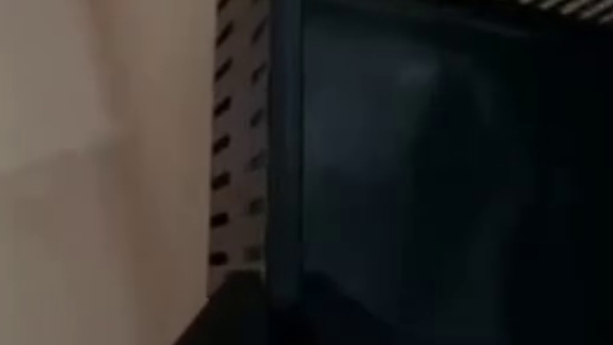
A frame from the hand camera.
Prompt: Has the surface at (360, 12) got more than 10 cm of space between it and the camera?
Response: yes

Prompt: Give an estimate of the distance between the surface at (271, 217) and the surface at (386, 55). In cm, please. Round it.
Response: 12 cm

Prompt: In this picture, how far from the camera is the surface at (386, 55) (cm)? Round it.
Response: 21 cm

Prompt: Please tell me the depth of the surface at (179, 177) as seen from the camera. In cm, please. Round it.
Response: 25 cm

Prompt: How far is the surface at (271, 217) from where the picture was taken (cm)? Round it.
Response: 10 cm

